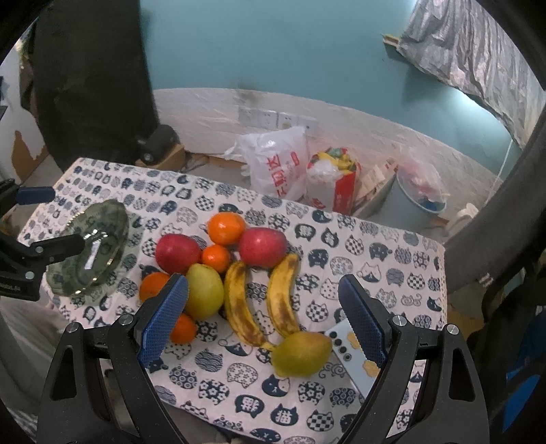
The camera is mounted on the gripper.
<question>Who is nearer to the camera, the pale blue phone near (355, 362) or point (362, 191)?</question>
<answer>The nearer one is the pale blue phone near (355, 362).</answer>
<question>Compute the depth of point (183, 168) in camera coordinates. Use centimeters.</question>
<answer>Roughly 105.9 cm.</answer>
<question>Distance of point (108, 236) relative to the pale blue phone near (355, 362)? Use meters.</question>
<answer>It's about 0.529 m.</answer>
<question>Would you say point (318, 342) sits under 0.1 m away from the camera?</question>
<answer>No</answer>
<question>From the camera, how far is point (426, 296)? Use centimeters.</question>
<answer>Depth: 28.6 cm.</answer>
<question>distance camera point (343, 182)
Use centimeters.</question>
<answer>That's 66.7 cm.</answer>
